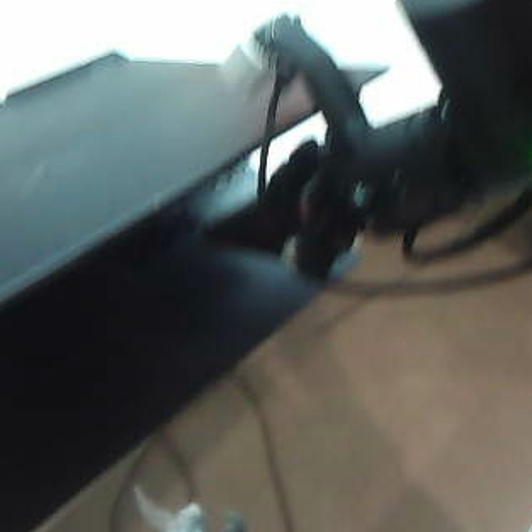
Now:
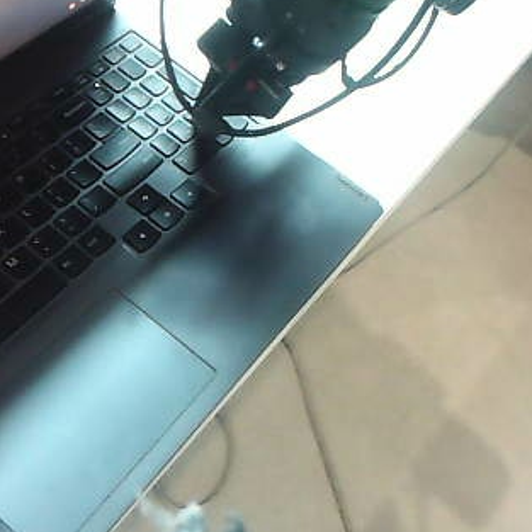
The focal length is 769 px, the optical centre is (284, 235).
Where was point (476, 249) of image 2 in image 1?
[442, 324]
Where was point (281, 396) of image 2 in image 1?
[243, 456]
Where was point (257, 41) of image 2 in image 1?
moved
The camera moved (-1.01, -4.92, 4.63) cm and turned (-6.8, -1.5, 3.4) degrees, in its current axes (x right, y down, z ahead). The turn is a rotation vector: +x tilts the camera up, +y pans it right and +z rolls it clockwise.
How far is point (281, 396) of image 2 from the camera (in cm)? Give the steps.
Same point in image 1: (243, 456)
Lens distortion: small
Corrected for the turn = (243, 456) rotated by (6.8, 1.5, -3.4) degrees = (274, 361)
Shift in y = 361 - 396 = -35 px
Pixels from centre = 361 - 235 = 126 px
Depth = (focal length * move down - pixels from centre * move ahead) / shift = (769 * (-4.92) - 126 * 4.63) / (-35) = (-3783.48 - 583.38) / (-35) = -4366.86 / (-35) = 124.8 cm
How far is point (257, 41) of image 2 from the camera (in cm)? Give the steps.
Same point in image 1: it moved, so can't triangulate
Depth: about 40.0 cm
